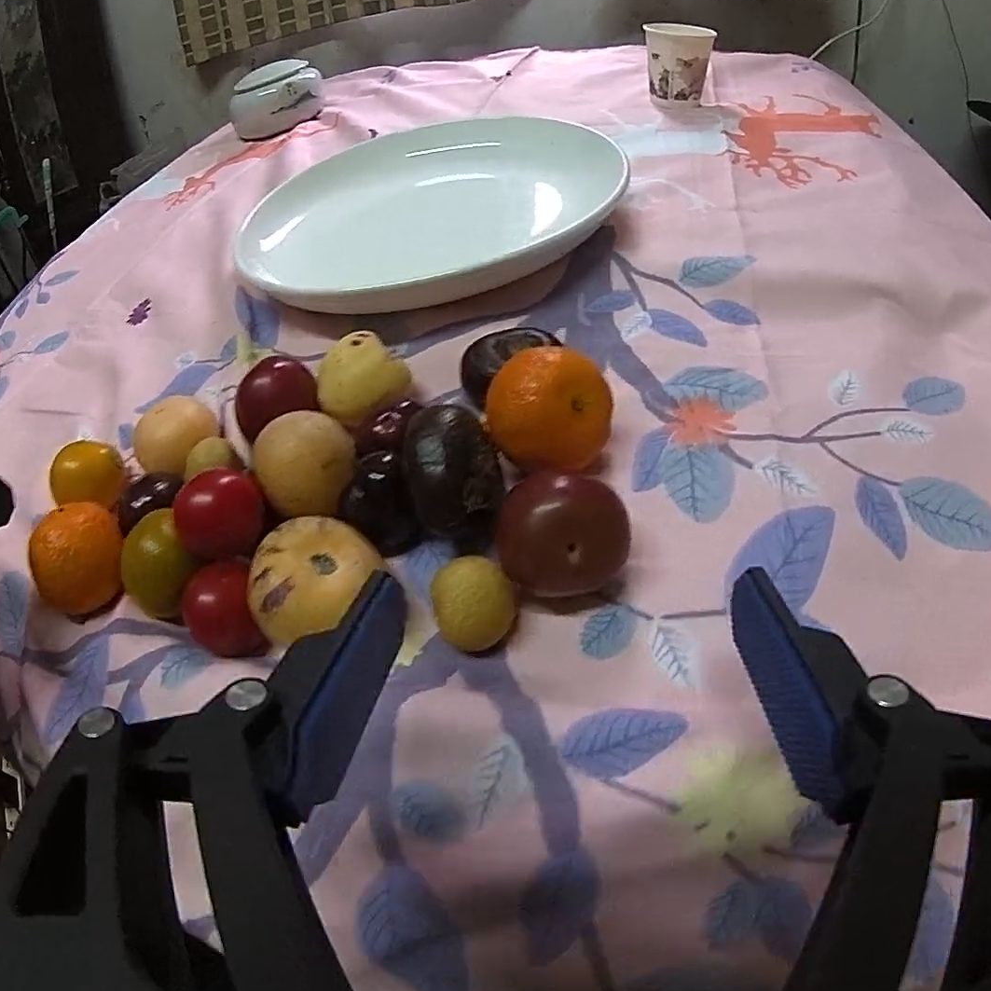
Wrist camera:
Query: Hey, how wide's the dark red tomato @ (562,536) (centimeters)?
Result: 3.9cm
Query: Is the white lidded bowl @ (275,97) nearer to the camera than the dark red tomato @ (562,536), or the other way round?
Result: the dark red tomato
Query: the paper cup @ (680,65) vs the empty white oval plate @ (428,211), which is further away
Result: the paper cup
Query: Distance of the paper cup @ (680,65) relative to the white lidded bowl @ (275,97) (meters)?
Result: 0.500m
